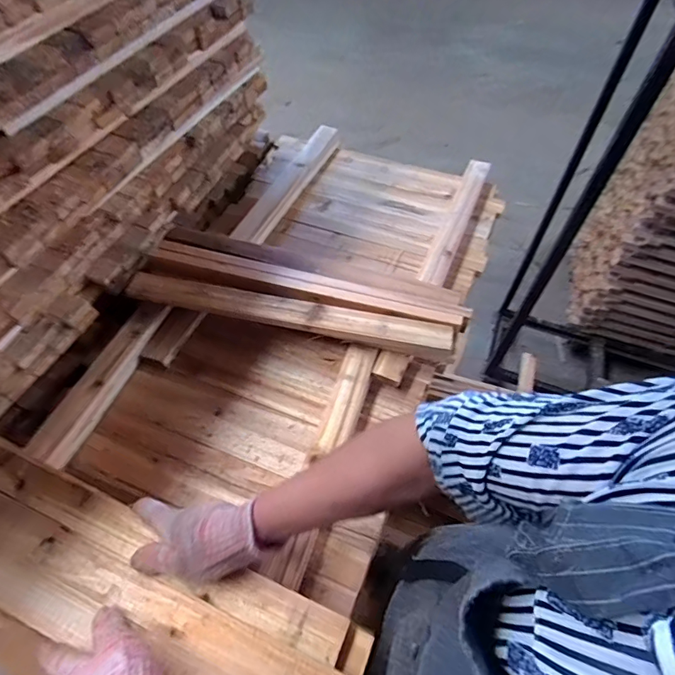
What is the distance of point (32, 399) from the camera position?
0.634 m

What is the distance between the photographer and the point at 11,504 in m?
0.490

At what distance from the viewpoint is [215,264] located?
0.704m

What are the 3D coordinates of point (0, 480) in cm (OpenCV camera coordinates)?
(-39.1, 16.6, 50.6)

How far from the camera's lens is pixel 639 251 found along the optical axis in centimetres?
172.6

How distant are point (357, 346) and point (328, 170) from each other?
0.474 meters

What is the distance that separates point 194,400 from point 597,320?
2.093m

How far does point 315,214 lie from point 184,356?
1.272 feet

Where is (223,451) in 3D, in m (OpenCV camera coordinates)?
(-0.156, 0.156, 0.597)

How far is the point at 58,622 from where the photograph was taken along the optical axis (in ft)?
1.400

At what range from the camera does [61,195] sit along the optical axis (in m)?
0.580

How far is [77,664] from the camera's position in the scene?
0.385 m

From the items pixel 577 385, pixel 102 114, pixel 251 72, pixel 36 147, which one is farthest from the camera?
pixel 577 385

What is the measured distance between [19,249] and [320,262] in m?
0.416

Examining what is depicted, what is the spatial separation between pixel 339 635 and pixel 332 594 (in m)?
0.082

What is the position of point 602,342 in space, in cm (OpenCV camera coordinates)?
(133.6, 2.4, 220.3)

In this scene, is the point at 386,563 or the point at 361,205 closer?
the point at 361,205

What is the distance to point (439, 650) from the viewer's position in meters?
0.327

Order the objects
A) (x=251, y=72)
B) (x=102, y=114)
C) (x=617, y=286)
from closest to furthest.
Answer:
1. (x=102, y=114)
2. (x=251, y=72)
3. (x=617, y=286)

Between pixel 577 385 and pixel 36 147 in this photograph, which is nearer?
pixel 36 147

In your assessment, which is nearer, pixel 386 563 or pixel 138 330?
pixel 138 330

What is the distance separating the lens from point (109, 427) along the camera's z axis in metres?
0.621

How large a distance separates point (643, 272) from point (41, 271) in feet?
6.743
